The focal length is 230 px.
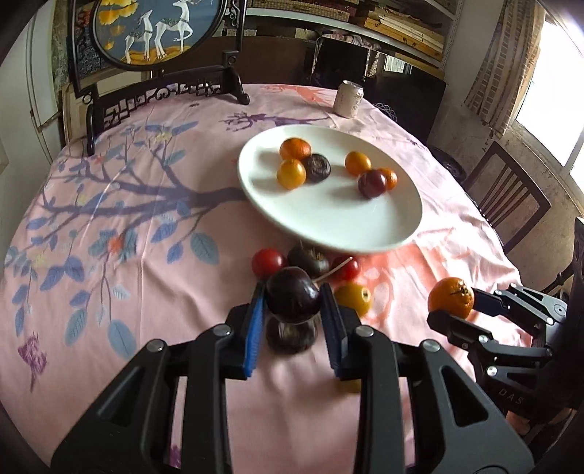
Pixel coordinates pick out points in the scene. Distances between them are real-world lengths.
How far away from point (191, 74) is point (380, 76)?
1.107m

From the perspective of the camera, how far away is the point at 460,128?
3.702 ft

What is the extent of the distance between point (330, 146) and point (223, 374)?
1.191 ft

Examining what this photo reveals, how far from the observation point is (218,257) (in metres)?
0.215

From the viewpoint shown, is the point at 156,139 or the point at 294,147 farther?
the point at 156,139

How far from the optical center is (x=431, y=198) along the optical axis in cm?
33.8

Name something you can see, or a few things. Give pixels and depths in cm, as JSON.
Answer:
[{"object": "dark cherry", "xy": [293, 295], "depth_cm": 11.2}]

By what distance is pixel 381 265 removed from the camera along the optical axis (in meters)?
0.242

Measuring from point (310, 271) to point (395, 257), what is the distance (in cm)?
12.4

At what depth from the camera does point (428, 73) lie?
3.357ft

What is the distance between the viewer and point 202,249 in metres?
0.217

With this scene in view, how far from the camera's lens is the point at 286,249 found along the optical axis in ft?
0.764

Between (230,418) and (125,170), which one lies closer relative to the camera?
(230,418)

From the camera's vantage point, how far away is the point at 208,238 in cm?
22.6

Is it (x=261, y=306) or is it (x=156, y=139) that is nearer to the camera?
(x=261, y=306)

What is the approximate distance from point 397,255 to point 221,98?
0.522 metres

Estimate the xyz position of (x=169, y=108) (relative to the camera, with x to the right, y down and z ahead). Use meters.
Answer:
(-0.295, -0.297, 0.421)

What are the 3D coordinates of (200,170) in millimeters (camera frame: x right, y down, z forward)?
(-128, -84, 287)
